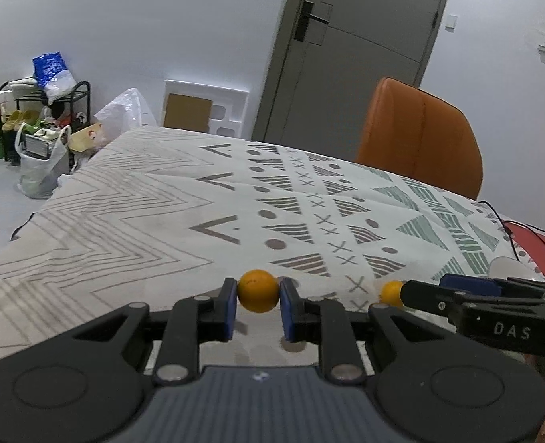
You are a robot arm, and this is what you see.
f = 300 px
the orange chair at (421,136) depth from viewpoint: 738 millimeters
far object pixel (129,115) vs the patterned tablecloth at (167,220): Pixel (129,115)
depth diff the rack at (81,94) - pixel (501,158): 361 millimeters
